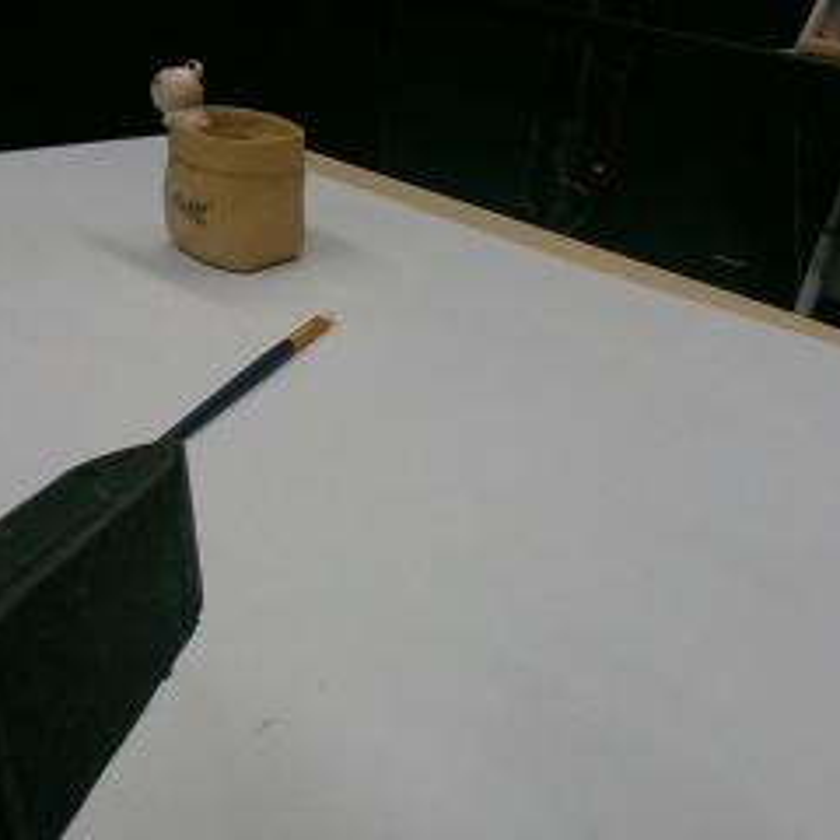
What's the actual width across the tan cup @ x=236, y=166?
about 8 cm
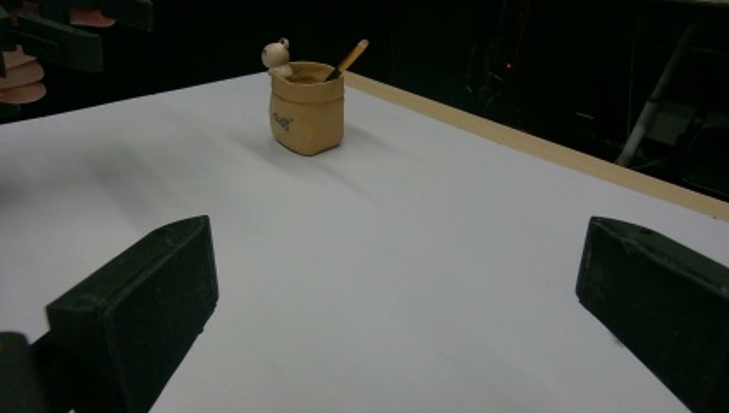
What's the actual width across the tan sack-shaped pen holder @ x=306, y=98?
about 7 cm
